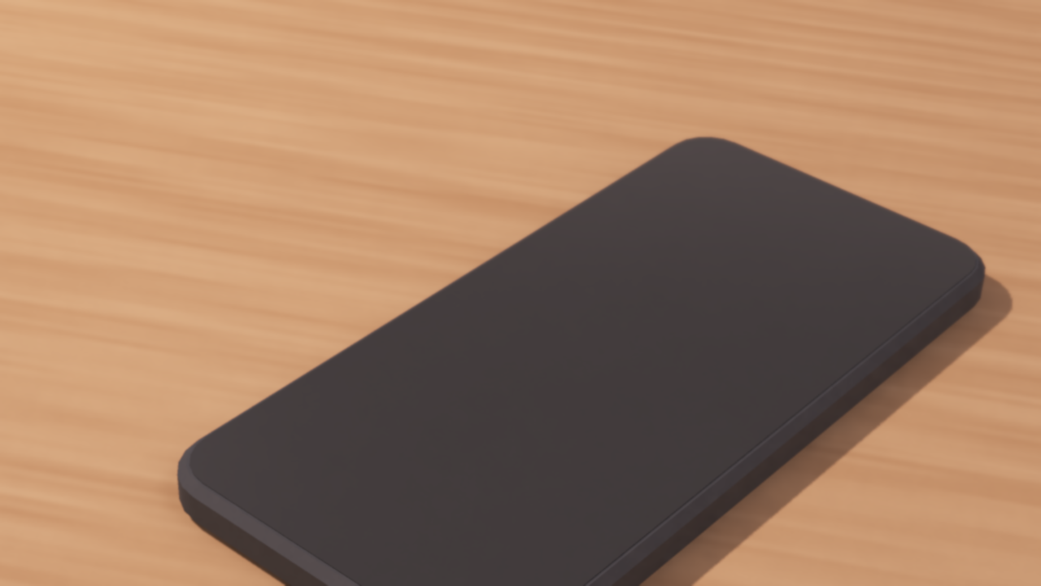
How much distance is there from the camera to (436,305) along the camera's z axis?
14.10 inches

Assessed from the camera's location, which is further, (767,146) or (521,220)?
(767,146)

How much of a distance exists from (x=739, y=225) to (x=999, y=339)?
5.2 cm

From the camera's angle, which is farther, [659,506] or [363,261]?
[363,261]

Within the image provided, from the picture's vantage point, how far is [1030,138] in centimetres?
42.8

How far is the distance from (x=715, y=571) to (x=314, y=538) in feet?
0.203

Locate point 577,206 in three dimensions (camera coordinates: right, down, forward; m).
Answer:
(0.011, -0.016, 0.386)

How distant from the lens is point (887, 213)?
0.387 metres

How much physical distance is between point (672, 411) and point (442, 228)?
0.253 ft

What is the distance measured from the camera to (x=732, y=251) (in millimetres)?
375

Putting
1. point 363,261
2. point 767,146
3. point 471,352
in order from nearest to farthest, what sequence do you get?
point 471,352 → point 363,261 → point 767,146

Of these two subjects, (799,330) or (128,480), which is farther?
(799,330)

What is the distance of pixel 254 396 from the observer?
0.349m

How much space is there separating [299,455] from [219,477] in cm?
1.3

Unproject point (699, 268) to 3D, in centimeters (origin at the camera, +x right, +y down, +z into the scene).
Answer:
(3.2, -0.4, 37.0)

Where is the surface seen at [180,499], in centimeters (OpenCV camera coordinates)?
(-5.4, 3.2, 32.3)

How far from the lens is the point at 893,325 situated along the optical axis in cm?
35.7

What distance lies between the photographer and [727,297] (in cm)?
36.3

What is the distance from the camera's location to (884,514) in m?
0.329

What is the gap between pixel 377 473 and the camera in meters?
0.321

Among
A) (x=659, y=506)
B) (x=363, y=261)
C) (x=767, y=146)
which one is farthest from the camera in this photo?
(x=767, y=146)

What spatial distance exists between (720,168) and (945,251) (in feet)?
0.157

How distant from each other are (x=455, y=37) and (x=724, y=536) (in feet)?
0.560
